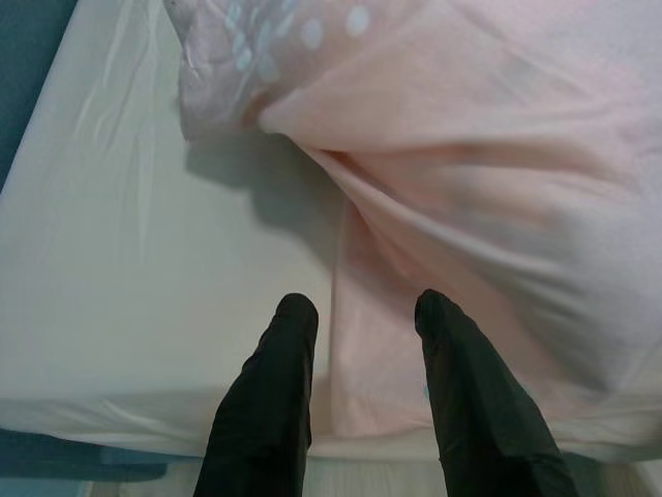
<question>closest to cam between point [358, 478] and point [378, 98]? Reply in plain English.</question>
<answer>Of the two, point [358, 478] and point [378, 98], the one nearest the camera is point [378, 98].</answer>
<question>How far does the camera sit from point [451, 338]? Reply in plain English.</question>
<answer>The depth at point [451, 338] is 3.3 inches.</answer>
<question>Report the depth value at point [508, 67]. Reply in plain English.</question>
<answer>Seen from the camera, point [508, 67] lies at a depth of 5.9 inches.</answer>
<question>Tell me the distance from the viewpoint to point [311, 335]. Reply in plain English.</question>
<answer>Point [311, 335] has a depth from the camera of 3.6 inches.</answer>
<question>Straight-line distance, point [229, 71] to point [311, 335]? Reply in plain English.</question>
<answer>As the crow flies, point [229, 71] to point [311, 335] is 8.6 inches.</answer>
